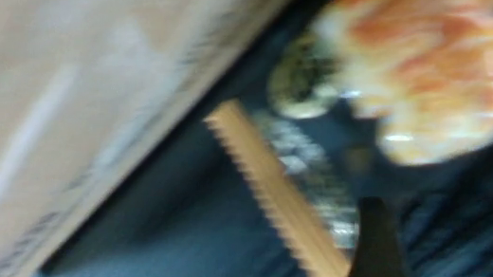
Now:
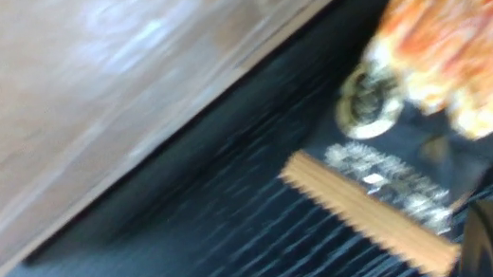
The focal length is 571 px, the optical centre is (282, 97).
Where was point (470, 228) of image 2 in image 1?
on the gripper
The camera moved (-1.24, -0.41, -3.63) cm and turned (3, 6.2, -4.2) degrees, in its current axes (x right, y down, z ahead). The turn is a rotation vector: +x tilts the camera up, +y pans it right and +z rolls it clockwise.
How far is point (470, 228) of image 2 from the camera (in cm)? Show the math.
Same point in image 1: it moves with the camera, so can't triangulate
Estimated depth ≈ 10.8 cm
